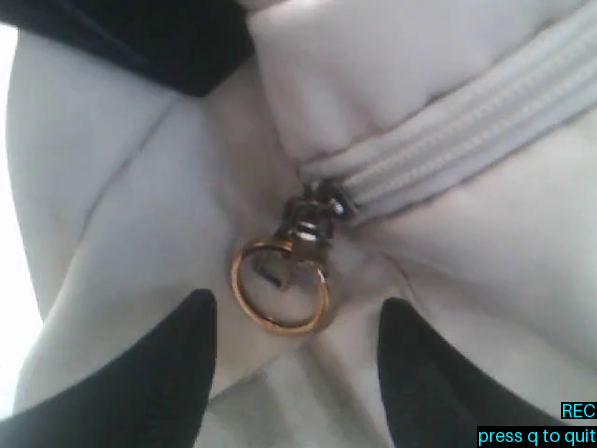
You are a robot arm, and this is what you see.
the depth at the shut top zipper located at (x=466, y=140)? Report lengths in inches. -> It's about 4 inches away.
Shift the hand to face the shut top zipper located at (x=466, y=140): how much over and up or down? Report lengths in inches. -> Go 1 inch to the right and 2 inches up.
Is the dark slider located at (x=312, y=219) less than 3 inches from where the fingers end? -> Yes
